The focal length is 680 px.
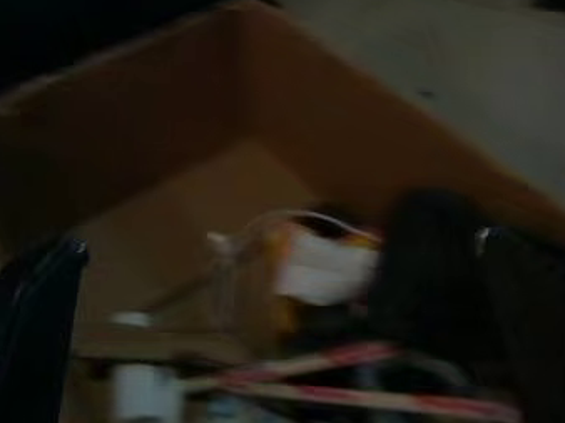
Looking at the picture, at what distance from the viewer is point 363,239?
0.542 m

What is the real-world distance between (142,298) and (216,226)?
9.5 centimetres

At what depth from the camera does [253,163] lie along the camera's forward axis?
0.677 m

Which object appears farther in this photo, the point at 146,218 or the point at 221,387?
the point at 146,218

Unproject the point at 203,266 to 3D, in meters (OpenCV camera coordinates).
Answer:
(-0.068, 0.047, 0.593)

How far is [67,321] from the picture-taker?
0.315 ft

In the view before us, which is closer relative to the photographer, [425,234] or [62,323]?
[62,323]

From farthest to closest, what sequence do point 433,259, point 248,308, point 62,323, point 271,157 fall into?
point 271,157
point 248,308
point 433,259
point 62,323

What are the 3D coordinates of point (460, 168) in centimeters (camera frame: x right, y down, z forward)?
(11.8, -3.0, 47.1)

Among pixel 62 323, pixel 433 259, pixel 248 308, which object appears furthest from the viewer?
pixel 248 308

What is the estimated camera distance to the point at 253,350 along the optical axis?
0.517 meters

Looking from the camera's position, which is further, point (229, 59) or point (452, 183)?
point (229, 59)

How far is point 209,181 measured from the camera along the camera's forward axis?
663 mm

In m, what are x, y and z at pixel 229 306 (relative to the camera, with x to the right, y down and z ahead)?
(-0.042, 0.075, 0.555)

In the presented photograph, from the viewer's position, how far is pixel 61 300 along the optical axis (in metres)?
0.093

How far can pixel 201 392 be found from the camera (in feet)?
1.674

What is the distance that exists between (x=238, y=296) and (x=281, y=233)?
6.2 cm

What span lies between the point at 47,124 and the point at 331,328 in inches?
10.99

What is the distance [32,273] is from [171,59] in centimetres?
52.2

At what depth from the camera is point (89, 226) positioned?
0.631 metres

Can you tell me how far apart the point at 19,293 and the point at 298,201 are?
557mm

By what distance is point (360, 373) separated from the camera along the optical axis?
1.494ft

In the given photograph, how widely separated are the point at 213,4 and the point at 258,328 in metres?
0.289
